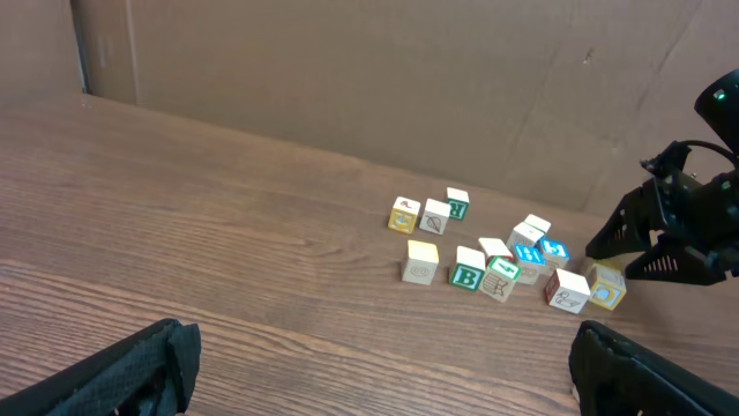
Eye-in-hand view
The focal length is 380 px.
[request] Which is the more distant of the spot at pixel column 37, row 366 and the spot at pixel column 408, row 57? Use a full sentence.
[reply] Of the pair the spot at pixel column 37, row 366 and the spot at pixel column 408, row 57, the one farther out is the spot at pixel column 408, row 57.
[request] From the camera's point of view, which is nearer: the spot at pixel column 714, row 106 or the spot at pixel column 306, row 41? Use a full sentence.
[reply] Between the spot at pixel column 306, row 41 and the spot at pixel column 714, row 106, the nearer to the camera turns out to be the spot at pixel column 714, row 106.
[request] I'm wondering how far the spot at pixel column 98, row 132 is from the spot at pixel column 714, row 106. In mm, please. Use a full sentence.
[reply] The direct distance between the spot at pixel column 714, row 106 and the spot at pixel column 98, row 132 works out to 716 mm.
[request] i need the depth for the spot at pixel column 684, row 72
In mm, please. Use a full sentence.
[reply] The spot at pixel column 684, row 72 appears at a camera distance of 512 mm.
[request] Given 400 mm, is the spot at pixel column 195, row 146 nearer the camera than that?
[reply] No
